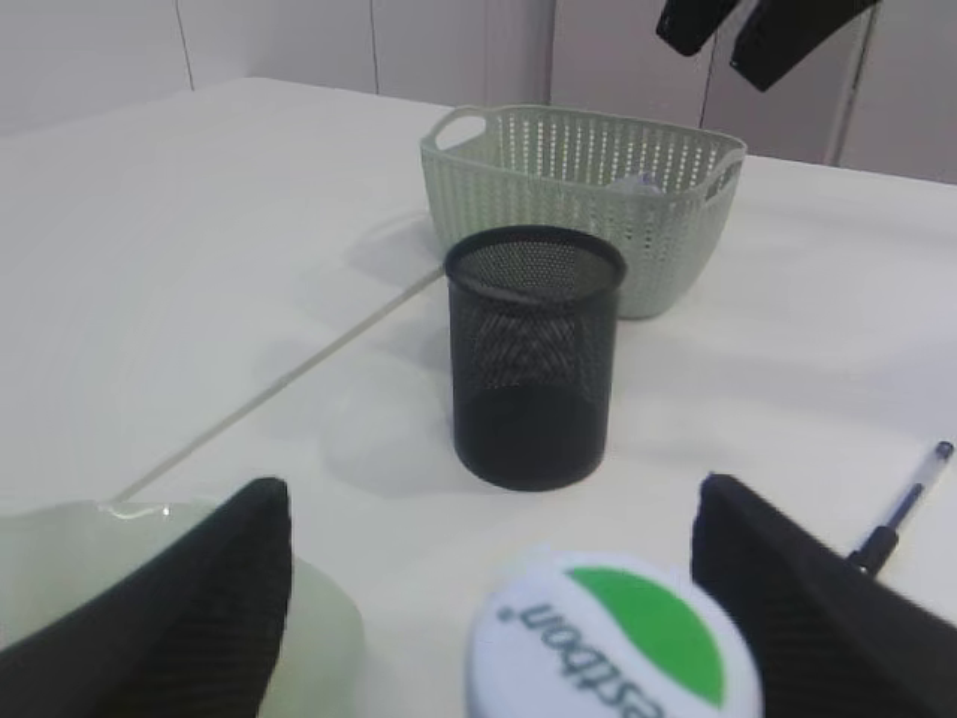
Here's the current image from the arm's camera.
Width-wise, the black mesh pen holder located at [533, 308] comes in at 7.4 cm.
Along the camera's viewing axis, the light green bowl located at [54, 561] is 26.5 cm out.
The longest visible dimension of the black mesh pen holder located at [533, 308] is 12.9 cm.
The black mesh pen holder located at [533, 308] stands 10.5 cm high.
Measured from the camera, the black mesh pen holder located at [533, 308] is 30.1 cm away.
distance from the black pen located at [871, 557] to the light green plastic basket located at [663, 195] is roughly 21.8 cm
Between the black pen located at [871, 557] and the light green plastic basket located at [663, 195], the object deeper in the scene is the light green plastic basket.
